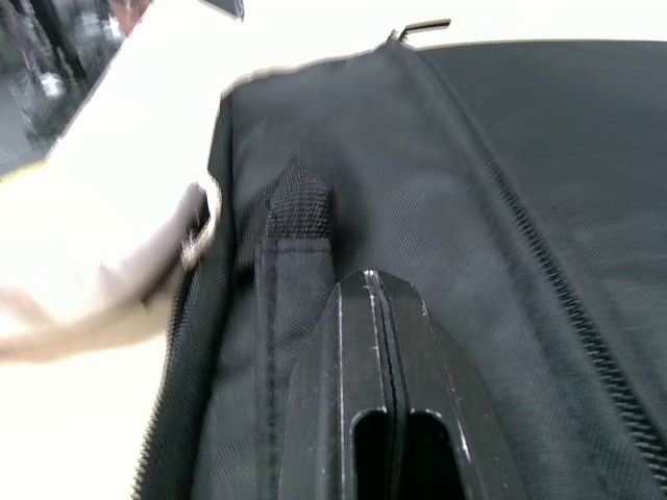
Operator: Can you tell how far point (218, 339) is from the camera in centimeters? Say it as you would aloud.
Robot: Ten centimetres
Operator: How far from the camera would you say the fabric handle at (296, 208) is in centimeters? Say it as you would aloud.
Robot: Eleven centimetres
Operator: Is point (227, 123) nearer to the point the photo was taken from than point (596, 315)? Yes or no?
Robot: No
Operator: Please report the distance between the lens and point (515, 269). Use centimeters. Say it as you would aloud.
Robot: Ten centimetres
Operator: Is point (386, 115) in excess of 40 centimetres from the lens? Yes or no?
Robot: No
